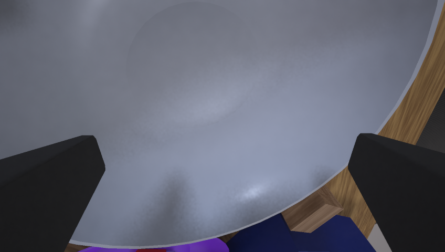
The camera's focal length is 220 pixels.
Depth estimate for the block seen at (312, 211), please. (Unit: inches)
7.9 in
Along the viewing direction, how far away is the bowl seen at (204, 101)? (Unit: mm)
141 mm
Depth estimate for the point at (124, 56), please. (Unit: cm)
11.0 cm
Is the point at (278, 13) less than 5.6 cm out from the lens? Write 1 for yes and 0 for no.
0
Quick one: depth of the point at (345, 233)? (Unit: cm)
31.6 cm
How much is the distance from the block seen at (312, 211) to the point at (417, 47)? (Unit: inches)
6.1 in
